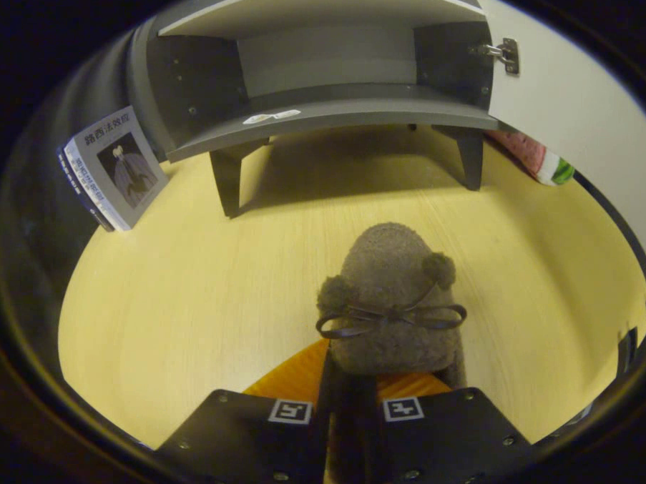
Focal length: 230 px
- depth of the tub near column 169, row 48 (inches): Tub not found.
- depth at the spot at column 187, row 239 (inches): 10.8
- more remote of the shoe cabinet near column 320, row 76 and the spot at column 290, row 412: shoe cabinet near column 320, row 76
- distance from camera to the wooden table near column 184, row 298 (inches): 8.1
